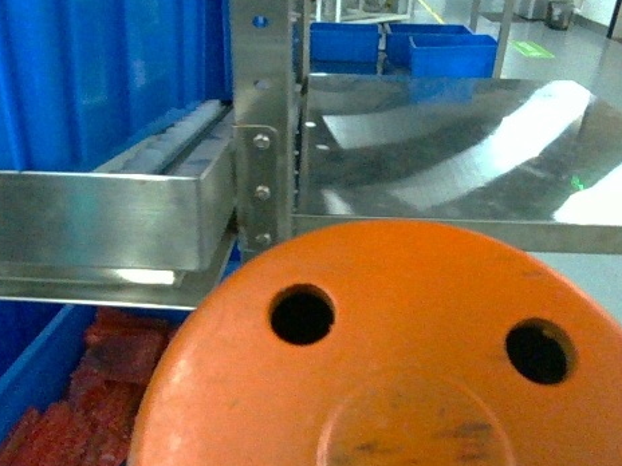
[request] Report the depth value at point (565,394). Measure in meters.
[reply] 0.074 m
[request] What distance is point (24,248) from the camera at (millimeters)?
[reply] 368 mm
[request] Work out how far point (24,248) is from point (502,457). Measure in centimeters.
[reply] 37.3 cm
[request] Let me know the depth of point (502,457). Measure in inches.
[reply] 2.7 in
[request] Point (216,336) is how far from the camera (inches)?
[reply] 3.1 in
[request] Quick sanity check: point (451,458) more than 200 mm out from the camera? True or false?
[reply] false
